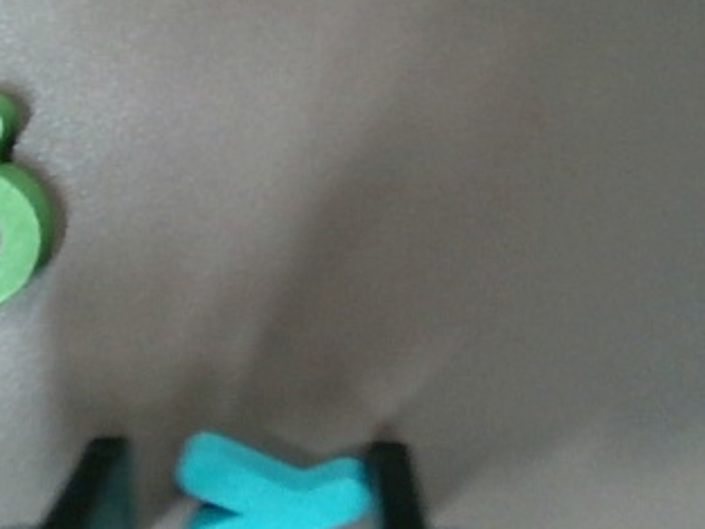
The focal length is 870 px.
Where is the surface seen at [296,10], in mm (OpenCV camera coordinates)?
(-9, -41, 137)

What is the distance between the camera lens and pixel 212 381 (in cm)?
15.5

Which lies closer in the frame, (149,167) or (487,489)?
(149,167)

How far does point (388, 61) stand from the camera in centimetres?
14.0

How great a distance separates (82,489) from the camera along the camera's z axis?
0.142m

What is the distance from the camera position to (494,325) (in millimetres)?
155

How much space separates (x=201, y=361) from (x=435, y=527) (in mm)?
53

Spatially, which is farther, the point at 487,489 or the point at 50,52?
the point at 487,489

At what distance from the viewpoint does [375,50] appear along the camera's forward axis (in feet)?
0.458

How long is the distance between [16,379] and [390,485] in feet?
0.221

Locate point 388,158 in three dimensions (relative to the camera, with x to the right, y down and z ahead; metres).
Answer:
(0.006, -0.018, 0.145)

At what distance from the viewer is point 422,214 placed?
14.8cm

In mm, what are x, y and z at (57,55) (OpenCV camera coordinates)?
(-48, -34, 137)

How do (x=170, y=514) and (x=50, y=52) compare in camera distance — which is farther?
(x=170, y=514)

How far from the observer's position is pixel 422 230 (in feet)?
0.489

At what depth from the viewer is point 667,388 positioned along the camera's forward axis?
16.0cm

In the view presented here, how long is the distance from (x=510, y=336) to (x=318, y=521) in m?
0.046

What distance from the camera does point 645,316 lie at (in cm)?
15.6

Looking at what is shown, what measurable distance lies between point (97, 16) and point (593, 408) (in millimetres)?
109

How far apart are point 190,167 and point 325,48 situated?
0.030 meters
